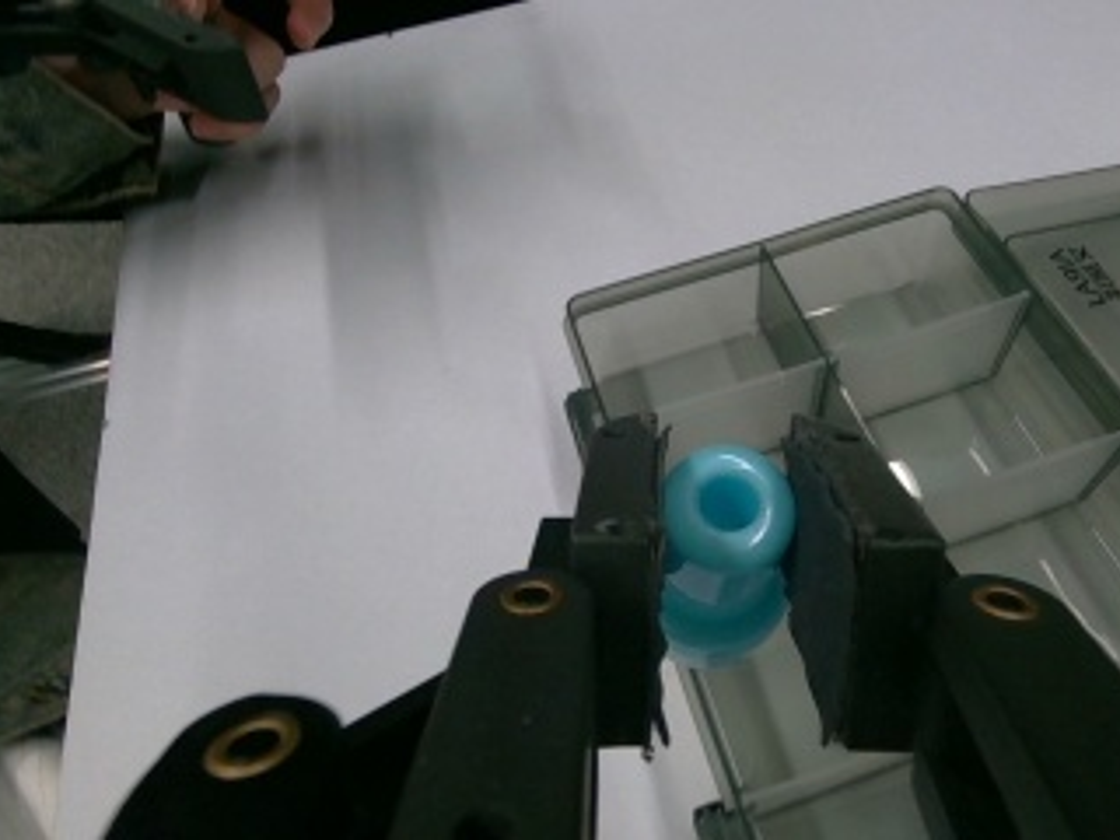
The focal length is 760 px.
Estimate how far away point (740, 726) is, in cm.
20.1
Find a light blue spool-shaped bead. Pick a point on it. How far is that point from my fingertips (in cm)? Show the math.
Where the fingertips would meet: pixel (706, 464), depth ≈ 11.2 cm
Light blue spool-shaped bead: pixel (726, 491), depth ≈ 9.3 cm
Forward = object depth − fingertip depth = 9.3 − 11.2 = -1.9 cm
Right of the fingertips ≈ 0.1 cm
Down from the fingertips ≈ 0.2 cm
Straight-line distance = √(forward² + right² + down²) = √((-1.9)² + 0.1² + 0.2²) = 1.9 cm
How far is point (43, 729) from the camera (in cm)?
31.7
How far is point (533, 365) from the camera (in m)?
0.273
